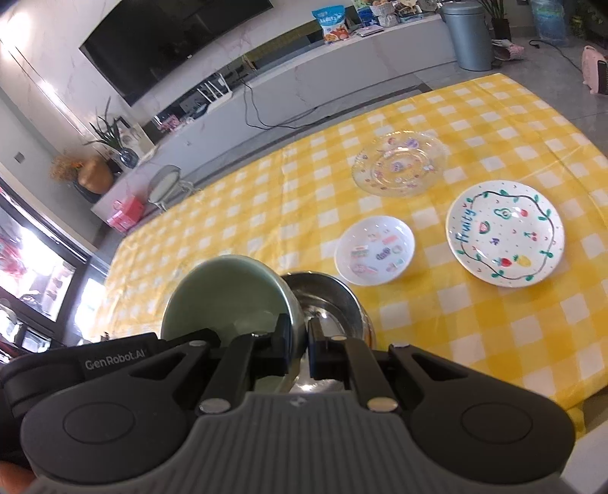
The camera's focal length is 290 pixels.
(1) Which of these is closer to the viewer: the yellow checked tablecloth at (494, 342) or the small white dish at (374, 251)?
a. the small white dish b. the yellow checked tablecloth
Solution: b
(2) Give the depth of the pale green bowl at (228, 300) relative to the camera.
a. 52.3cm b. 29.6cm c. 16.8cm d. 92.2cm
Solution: c
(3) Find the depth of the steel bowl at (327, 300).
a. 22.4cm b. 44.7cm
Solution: a
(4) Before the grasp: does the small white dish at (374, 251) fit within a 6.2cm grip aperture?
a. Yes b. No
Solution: b
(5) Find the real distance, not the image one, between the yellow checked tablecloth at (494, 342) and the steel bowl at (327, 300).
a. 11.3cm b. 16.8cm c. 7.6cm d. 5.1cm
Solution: b
